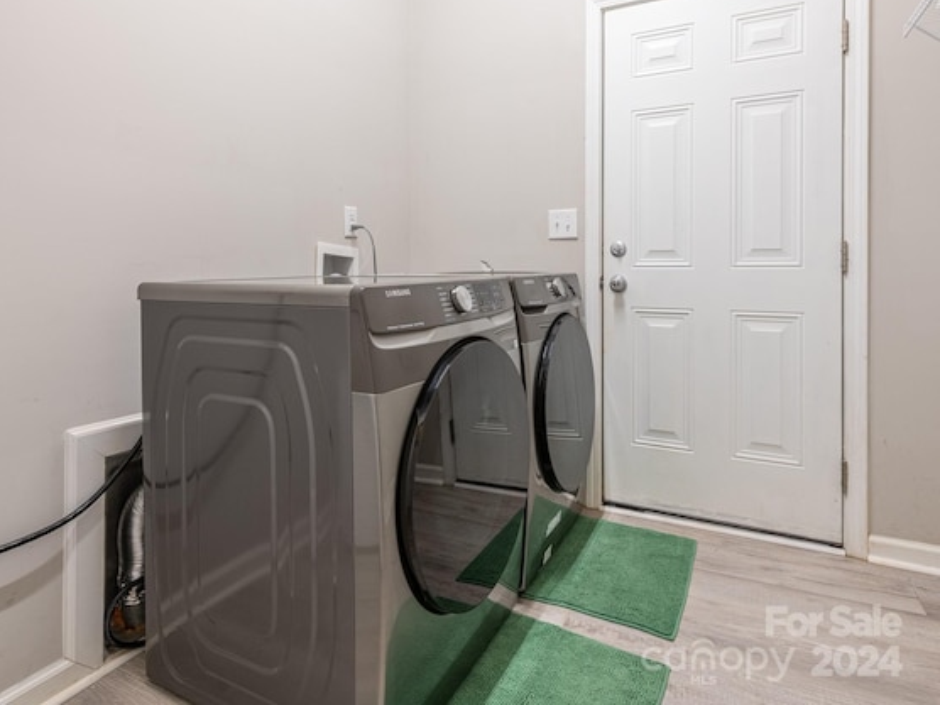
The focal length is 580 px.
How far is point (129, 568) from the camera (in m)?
1.410
